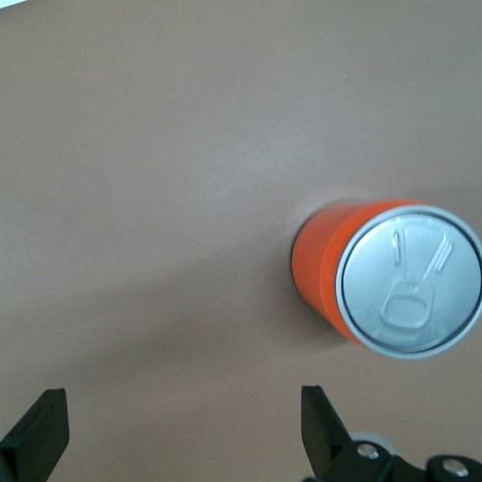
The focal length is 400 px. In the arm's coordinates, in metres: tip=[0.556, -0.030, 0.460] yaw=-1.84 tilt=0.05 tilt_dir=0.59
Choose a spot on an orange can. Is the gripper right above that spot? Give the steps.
Orange can: at (393, 279)
Where the gripper would land: (213, 262)
Offset right in the picture ≈ 0.195 m
Offset up in the picture ≈ 0.004 m
Picture right, in the arm's axes = (cos(yaw), sin(yaw)) = (cos(-1.84), sin(-1.84)) = (-0.266, -0.964)
Picture up, in the arm's axes = (-sin(yaw), cos(yaw)) = (0.964, -0.266)
Move = offset right × picture right + offset up × picture up = 0.195 × (-0.266, -0.964) + 0.004 × (0.964, -0.266) = (-0.048, -0.189) m
Goal = tip + move = (0.556, -0.030) + (-0.048, -0.189) = (0.508, -0.219) m
Distance to move = √((-0.048)² + (-0.189)²) = 0.195 m
Lined up (within 0.02 m)? 0.195 ≥ 0.02, so no
